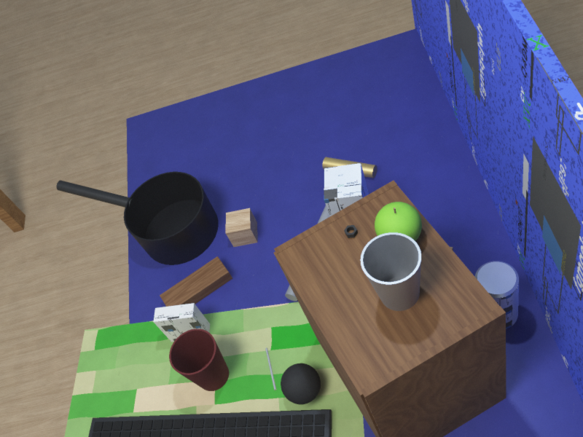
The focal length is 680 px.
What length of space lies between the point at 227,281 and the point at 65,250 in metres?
1.234

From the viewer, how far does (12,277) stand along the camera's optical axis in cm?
236.0

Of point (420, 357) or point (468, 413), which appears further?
point (468, 413)

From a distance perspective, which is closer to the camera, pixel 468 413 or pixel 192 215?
pixel 468 413

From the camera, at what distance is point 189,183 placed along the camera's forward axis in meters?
1.417

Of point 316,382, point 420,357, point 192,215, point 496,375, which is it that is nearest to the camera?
point 420,357

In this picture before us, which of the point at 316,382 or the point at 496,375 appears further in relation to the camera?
the point at 316,382

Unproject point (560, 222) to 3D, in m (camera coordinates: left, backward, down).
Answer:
(-0.346, -0.876, 0.005)

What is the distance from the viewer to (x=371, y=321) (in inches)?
34.60

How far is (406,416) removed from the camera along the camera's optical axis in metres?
0.929

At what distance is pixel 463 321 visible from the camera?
84.7 cm

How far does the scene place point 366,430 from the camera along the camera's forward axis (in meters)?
1.094

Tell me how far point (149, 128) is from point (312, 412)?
84.2cm

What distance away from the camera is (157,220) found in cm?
146.2

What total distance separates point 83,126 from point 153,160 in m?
1.288

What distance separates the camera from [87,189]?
1413 millimetres

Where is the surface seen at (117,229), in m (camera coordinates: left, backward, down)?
(0.603, -2.366, 0.037)

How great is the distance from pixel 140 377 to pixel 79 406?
124mm

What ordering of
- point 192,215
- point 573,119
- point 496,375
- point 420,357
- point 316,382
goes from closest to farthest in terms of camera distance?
1. point 573,119
2. point 420,357
3. point 496,375
4. point 316,382
5. point 192,215

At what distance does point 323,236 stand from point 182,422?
43.9cm

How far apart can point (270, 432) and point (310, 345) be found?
17.0 cm

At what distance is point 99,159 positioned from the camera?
2598 mm

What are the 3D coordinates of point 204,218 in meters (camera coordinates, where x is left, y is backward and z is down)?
(0.172, -1.346, -0.001)
